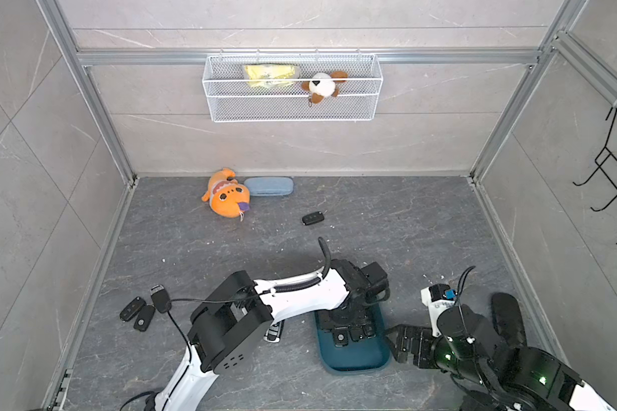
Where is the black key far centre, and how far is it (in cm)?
(316, 217), 110.5 cm
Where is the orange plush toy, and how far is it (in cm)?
(228, 197), 106.4 cm
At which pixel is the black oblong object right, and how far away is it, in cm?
(507, 315), 88.0 cm
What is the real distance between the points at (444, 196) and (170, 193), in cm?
89.1
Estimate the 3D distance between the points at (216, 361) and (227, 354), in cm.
2.2
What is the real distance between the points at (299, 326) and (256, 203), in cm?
41.9
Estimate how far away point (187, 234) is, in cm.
108.4
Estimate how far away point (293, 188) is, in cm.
117.5
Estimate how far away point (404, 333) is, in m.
0.643
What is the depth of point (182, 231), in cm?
109.3
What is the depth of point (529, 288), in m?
1.021
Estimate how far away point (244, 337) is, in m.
0.497
